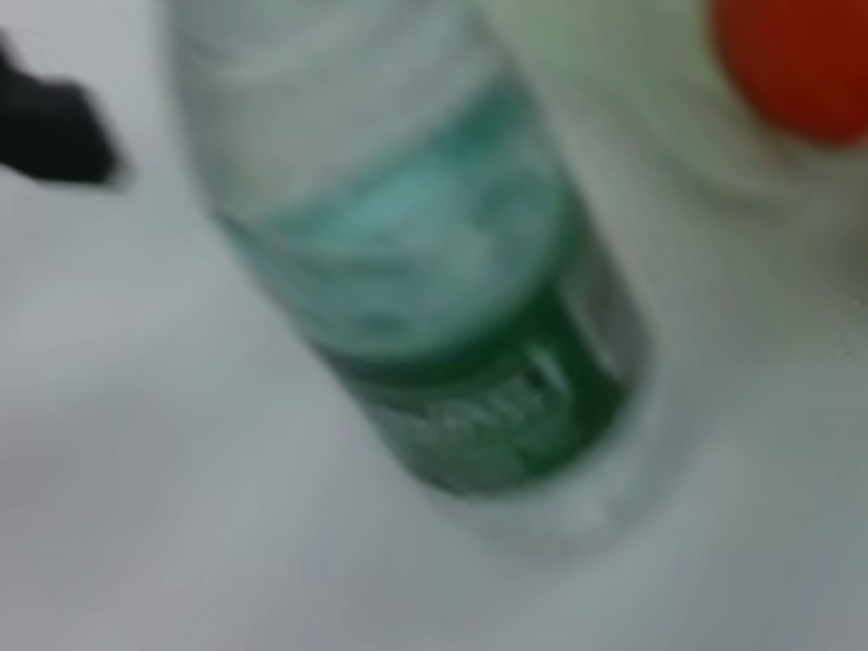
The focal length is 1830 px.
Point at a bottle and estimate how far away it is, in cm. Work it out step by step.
Pixel: (373, 158)
Opposite edges: (233, 243), (514, 64)
Size in the image = sqrt((514 - 233)^2 + (243 - 64)^2) = 333 px
Actual size: about 5.6 cm
Distance from the camera = focal length * actual size / size in the image = 1830 * 5.6 / 333 = 30.8 cm
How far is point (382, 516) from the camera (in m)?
0.40
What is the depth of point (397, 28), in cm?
29.6
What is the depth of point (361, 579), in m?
0.39
